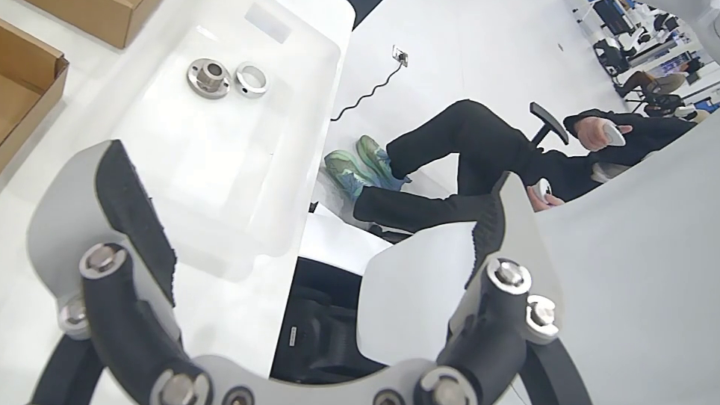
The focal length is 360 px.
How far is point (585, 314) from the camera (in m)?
0.298
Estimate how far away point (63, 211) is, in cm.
8.3
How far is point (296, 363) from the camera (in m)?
0.811
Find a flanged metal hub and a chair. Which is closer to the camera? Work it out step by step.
Flanged metal hub: pixel (208, 78), depth ≈ 43.3 cm
Chair: pixel (550, 123), depth ≈ 140.6 cm
Depths: 43.3 < 140.6
Answer: flanged metal hub
